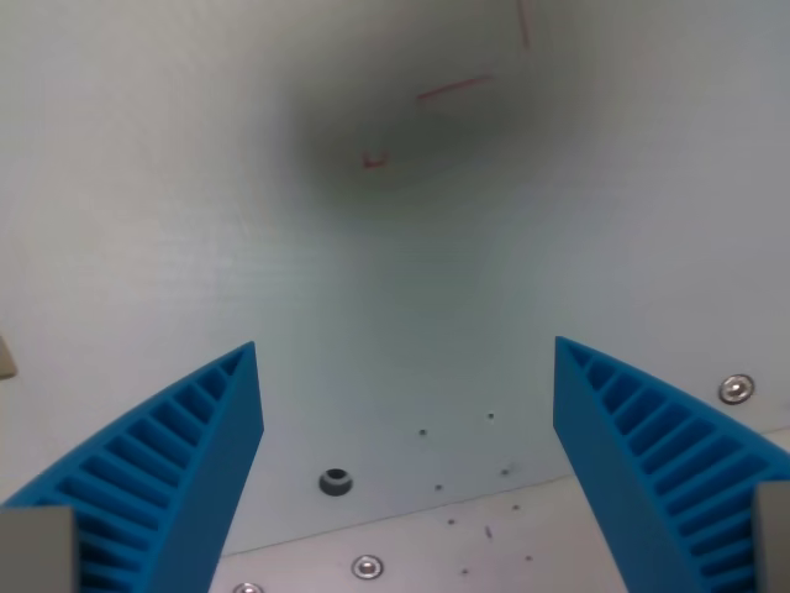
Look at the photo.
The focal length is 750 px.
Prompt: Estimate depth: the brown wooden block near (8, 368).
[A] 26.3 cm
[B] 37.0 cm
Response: B

